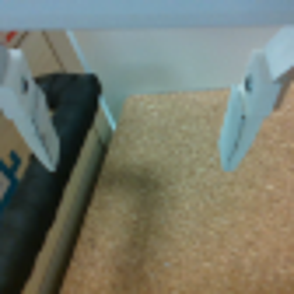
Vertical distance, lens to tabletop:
13 in
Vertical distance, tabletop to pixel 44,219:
6 in
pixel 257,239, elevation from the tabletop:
0 in
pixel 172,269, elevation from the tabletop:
0 in
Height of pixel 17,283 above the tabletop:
6 in
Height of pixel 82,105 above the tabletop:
6 in
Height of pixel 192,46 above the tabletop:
2 in
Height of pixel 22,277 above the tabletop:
6 in
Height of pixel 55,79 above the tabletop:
6 in
